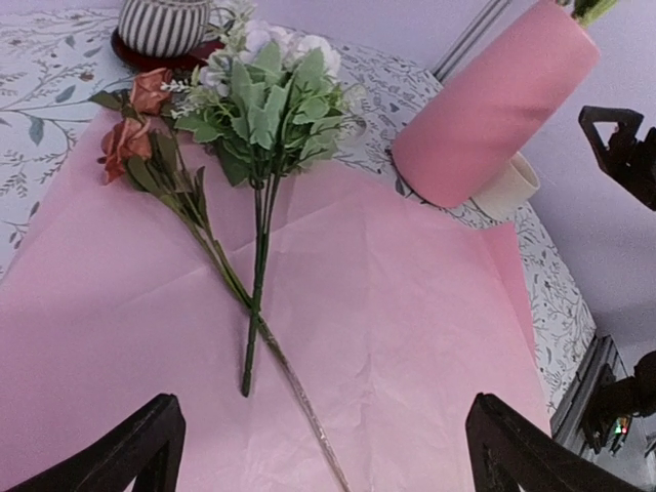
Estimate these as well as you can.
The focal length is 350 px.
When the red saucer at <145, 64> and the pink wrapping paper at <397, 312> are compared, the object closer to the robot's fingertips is the pink wrapping paper.
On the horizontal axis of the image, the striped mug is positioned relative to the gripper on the left.
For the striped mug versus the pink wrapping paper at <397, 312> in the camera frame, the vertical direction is up.
